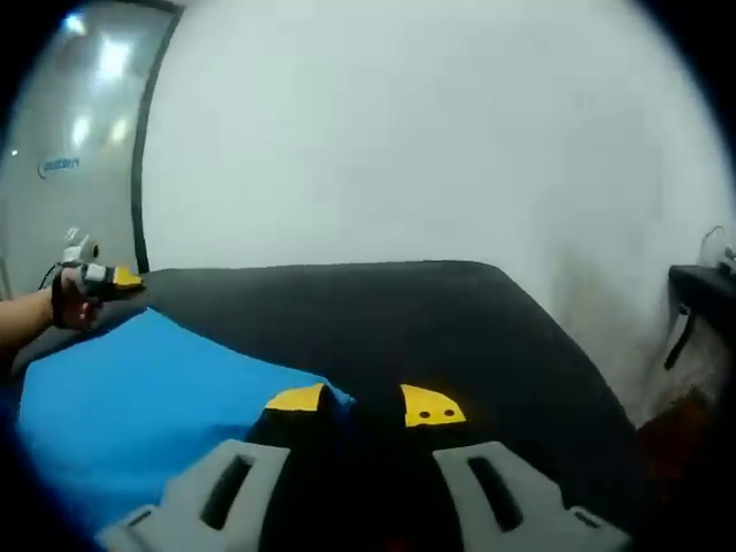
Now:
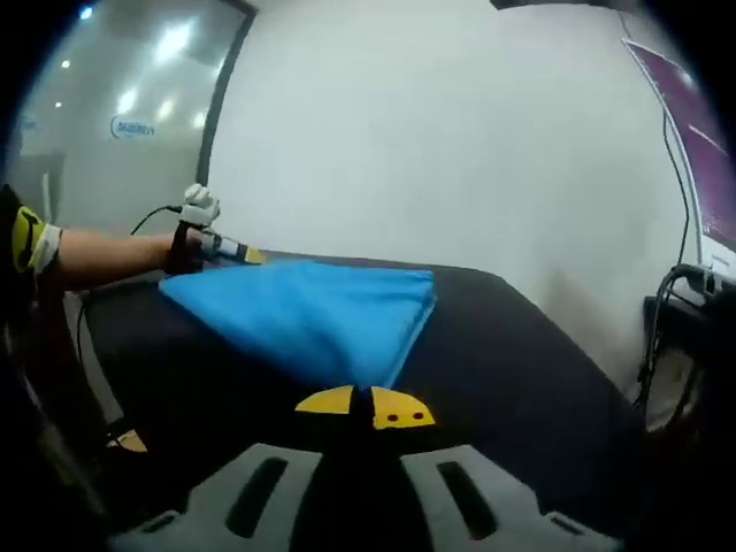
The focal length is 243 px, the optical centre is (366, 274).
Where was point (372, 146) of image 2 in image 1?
[295, 117]
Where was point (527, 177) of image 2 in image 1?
[514, 123]
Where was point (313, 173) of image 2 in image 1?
[233, 167]
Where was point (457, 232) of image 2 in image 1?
[425, 212]
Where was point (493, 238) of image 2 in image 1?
[479, 213]
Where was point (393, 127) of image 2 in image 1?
[320, 86]
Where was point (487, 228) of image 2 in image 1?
[467, 199]
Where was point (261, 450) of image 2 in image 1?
on the gripper
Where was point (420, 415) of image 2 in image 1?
on the gripper
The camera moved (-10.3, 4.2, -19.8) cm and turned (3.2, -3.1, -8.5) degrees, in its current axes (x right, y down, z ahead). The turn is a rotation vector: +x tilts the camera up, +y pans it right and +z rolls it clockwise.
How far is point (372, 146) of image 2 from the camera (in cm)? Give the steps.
Same point in image 1: (295, 117)
Lens distortion: too large to triangulate
Depth: about 69.3 cm
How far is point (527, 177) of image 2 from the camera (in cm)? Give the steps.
Same point in image 1: (514, 123)
Lens distortion: too large to triangulate
Depth: about 55.6 cm
